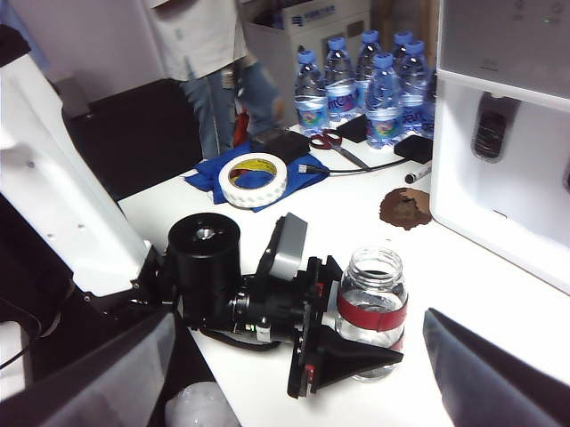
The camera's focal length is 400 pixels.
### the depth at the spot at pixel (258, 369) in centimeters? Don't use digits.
Forty-five centimetres.

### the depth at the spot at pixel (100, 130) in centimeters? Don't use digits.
Three hundred twenty-nine centimetres.

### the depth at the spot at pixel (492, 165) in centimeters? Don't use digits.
Fifty-one centimetres.

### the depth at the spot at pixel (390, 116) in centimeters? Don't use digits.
Seventy-four centimetres.

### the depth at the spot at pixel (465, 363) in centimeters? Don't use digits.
Nine centimetres.

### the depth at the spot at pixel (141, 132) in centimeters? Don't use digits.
Three hundred eleven centimetres.

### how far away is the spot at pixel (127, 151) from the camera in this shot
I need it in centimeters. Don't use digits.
Two hundred eighty-nine centimetres.

